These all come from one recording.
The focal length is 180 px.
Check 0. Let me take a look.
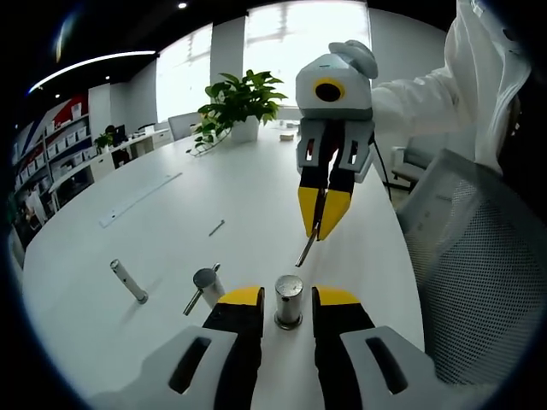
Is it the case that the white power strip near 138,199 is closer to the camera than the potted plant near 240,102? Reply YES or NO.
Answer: YES
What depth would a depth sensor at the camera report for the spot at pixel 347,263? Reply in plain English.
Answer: I'd say 21.4cm.
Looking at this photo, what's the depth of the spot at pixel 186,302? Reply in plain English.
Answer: 15.8cm from the camera.
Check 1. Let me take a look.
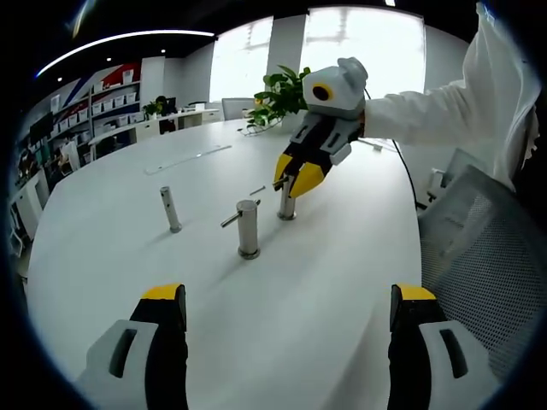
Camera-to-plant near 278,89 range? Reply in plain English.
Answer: Looks like 78.0cm.
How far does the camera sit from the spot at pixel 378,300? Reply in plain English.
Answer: Looks like 15.5cm.
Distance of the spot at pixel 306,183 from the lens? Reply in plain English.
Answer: That's 20.9cm.
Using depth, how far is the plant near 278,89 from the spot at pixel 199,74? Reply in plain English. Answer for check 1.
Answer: I'd say 441.1cm.
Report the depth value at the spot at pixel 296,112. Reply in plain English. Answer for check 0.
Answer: It's 222.5cm away.
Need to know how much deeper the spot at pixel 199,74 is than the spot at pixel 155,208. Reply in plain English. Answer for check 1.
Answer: Depth difference is 308.2cm.
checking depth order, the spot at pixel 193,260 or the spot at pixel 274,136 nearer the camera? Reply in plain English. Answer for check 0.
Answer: The spot at pixel 193,260 is closer to the camera.
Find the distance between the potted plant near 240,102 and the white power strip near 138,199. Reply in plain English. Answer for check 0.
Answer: Around 58.6cm.
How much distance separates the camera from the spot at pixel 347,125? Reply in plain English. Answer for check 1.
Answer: It's roughly 20.9cm from the lens.
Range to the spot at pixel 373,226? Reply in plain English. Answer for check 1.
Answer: 26.7cm from the camera.
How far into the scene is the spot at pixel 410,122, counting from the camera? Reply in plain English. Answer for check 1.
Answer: I'd estimate 21.5cm.
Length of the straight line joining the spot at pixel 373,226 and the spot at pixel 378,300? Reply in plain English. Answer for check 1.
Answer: Around 13.9cm.
